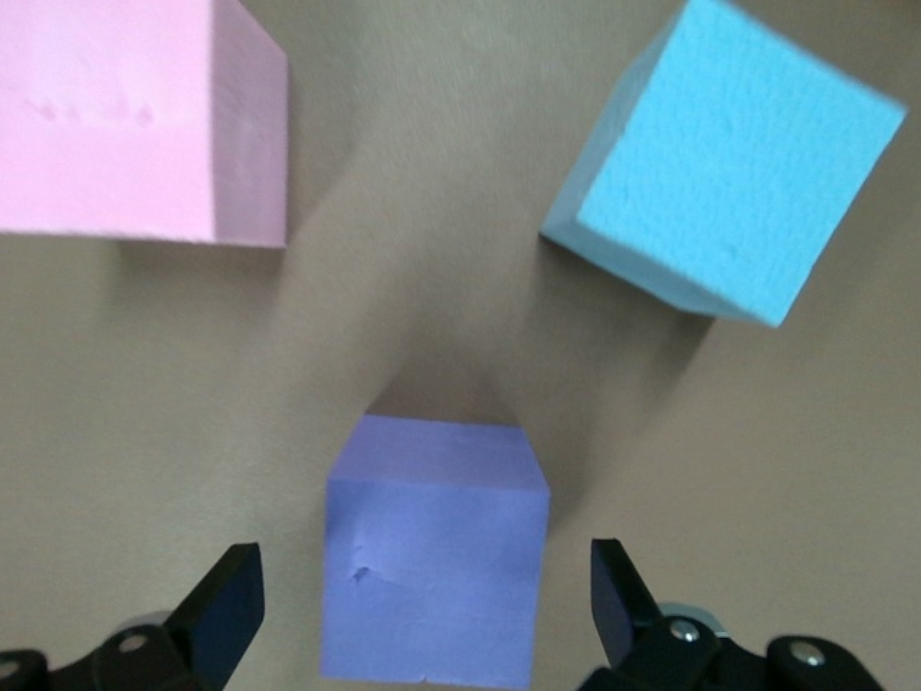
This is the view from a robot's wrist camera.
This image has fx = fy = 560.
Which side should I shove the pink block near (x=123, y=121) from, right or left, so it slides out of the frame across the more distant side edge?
Left
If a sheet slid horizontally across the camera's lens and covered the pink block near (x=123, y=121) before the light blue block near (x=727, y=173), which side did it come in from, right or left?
Left
